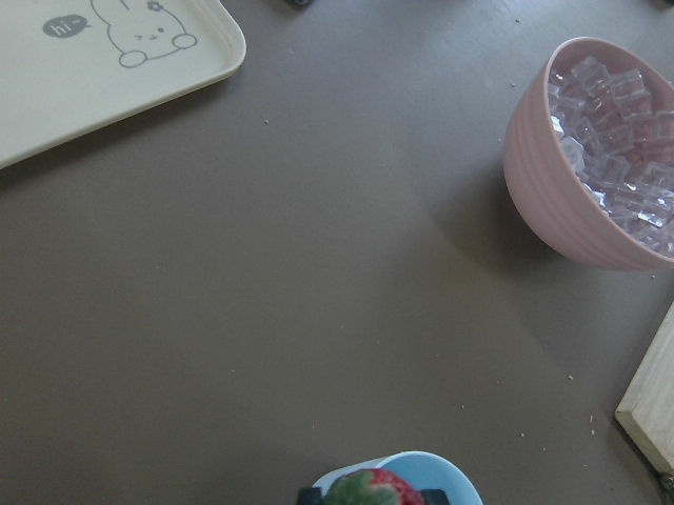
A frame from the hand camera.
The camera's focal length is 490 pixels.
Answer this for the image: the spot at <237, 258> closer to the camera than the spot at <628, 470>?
Yes.
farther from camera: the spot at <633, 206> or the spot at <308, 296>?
The spot at <633, 206>.
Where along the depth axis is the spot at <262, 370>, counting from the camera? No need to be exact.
29 cm.
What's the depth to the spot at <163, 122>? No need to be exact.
32 cm.
